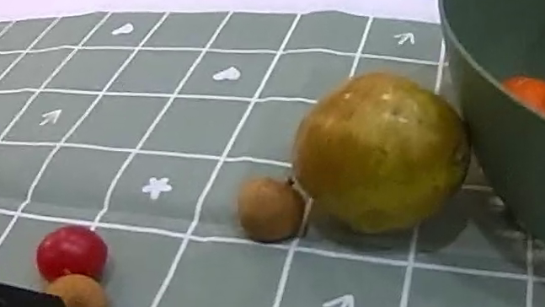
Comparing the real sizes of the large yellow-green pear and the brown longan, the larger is the large yellow-green pear.
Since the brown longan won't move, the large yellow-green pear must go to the left in the image to meet it.
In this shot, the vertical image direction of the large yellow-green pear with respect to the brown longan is up.
